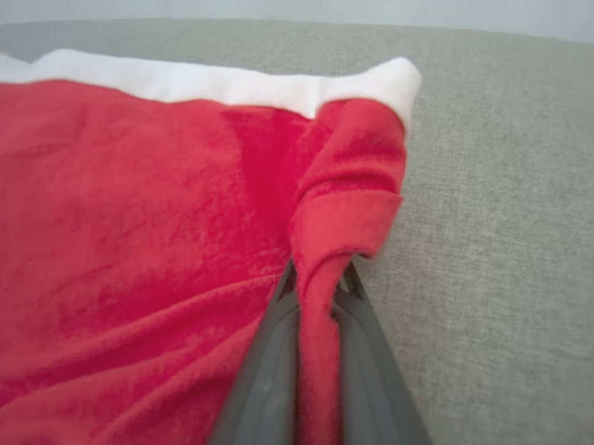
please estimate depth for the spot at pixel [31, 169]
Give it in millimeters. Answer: 155 mm
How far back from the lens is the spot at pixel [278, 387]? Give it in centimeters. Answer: 5.9 cm
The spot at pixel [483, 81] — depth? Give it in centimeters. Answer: 17.1 cm
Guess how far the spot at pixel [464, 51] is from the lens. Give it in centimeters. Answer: 20.0 cm
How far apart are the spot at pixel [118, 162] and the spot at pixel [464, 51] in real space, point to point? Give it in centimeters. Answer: 22.0 cm
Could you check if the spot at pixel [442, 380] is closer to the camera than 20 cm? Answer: Yes
